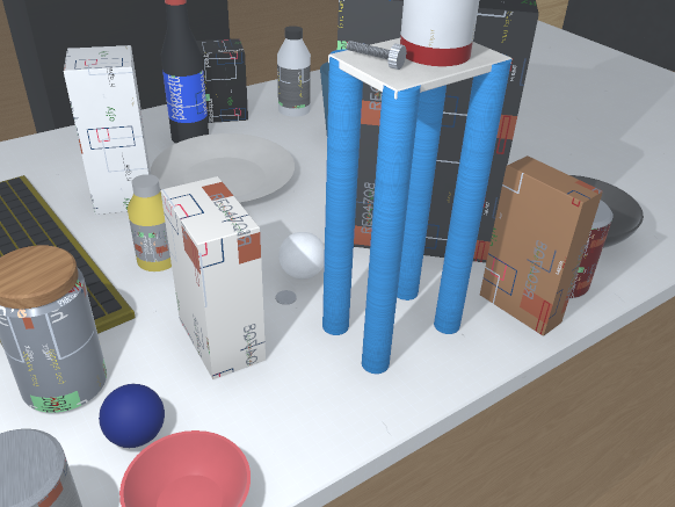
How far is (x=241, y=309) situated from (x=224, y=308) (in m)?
0.02

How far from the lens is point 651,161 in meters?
1.10

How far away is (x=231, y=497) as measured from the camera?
572 mm

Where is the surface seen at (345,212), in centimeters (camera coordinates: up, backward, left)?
(3.9, -65.3, -0.7)

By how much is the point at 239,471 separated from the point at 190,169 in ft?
1.82

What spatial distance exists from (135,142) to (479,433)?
3.766ft

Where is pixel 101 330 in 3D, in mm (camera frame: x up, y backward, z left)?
(-83, -736, 255)

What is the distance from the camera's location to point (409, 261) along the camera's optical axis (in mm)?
766

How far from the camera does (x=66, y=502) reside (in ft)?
1.60

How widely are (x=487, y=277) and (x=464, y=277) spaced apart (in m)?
0.09

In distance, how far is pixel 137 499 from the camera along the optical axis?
0.56m

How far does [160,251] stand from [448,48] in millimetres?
430

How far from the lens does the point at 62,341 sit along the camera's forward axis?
1.970 ft

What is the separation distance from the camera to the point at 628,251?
2.935 ft

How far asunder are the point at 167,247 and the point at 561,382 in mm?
1316

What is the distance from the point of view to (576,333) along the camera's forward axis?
0.76 m

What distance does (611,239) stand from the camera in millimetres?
843

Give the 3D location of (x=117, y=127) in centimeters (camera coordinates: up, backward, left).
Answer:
(15.8, -85.7, 27.5)
